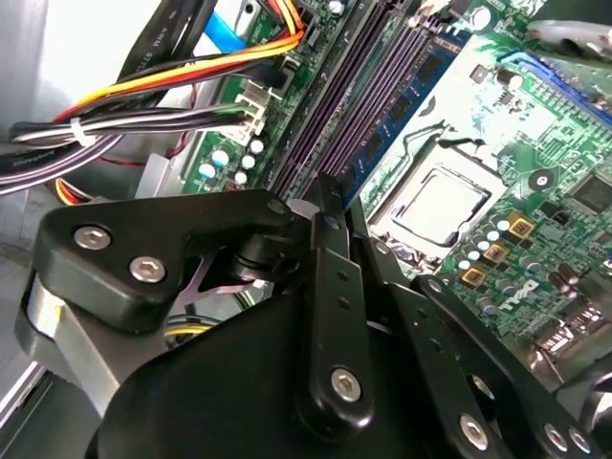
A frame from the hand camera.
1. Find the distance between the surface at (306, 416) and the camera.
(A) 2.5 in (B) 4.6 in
A
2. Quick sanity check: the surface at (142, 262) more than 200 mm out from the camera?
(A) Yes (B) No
B
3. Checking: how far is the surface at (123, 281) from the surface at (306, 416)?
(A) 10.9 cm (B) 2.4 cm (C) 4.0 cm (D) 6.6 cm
C
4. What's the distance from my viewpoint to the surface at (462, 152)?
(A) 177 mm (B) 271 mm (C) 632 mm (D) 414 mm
A
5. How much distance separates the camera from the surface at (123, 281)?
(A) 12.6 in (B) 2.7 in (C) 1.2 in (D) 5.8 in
B
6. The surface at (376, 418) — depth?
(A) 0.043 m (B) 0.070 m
B
